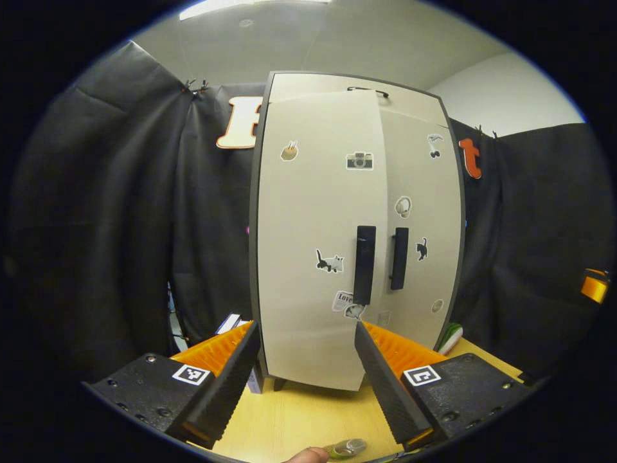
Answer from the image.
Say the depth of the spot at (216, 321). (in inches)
It's roughly 28.6 in from the lens.
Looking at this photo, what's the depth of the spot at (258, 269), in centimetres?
Maybe 38.6 cm.
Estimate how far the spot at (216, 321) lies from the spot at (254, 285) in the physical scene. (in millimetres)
It comes to 533 mm.
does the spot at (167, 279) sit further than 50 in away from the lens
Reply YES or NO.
NO
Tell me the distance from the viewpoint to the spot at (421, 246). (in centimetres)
39.0 cm, roughly.
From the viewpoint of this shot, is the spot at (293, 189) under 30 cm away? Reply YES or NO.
NO
